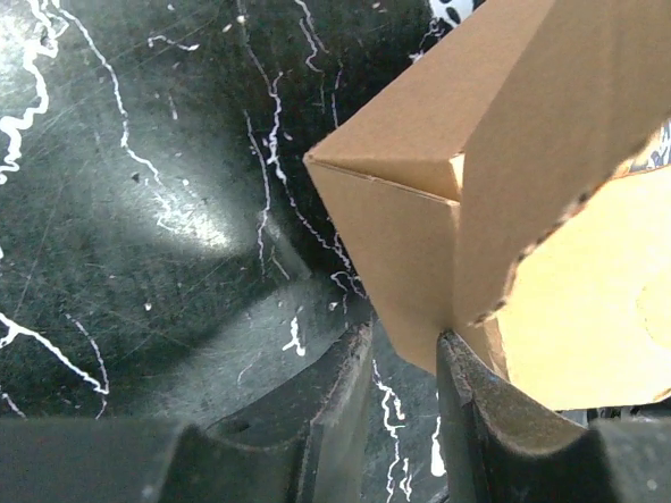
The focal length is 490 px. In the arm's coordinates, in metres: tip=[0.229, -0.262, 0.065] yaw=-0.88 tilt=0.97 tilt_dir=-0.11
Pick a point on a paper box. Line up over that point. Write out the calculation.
Paper box: at (491, 136)
Where the gripper would land: (306, 300)
Gap right in the image ≈ -0.011 m, after correcting for the viewing angle (in raw pixels, the point is right of the landing spot)
Gap up in the image ≈ 0.057 m
Image right, in the arm's axes = (cos(yaw), sin(yaw)) = (cos(-0.88), sin(-0.88)) = (0.637, -0.771)
Image up, in the arm's axes = (-sin(yaw), cos(yaw)) = (0.771, 0.637)
Move = gap right · image right + gap up · image up = -0.011 · (0.637, -0.771) + 0.057 · (0.771, 0.637) = (0.037, 0.045) m
New position = tip + move = (0.229, -0.262) + (0.037, 0.045) = (0.266, -0.217) m
Length of the move = √(0.037² + 0.045²) = 0.058 m
Lined up already (within 0.02 m)? 0.058 ≥ 0.02, so no
